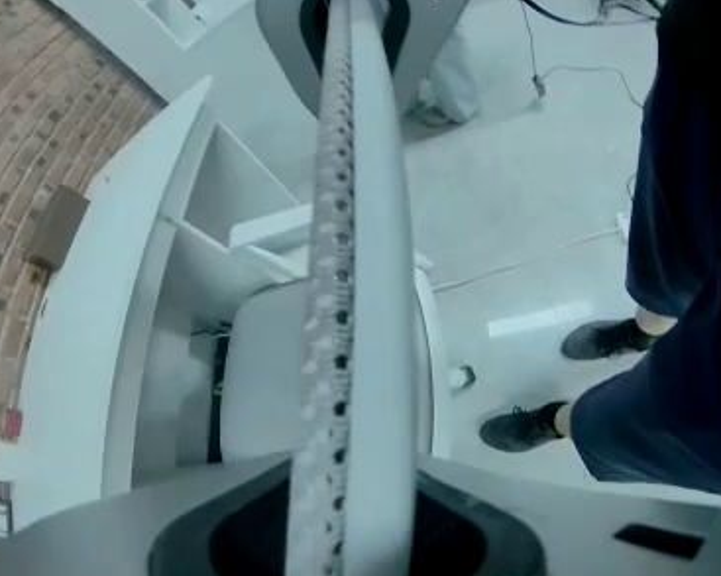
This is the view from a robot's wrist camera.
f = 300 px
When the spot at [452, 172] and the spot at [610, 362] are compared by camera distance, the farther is the spot at [452, 172].
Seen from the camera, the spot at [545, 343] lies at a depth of 0.73 m.
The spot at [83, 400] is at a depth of 0.29 m.
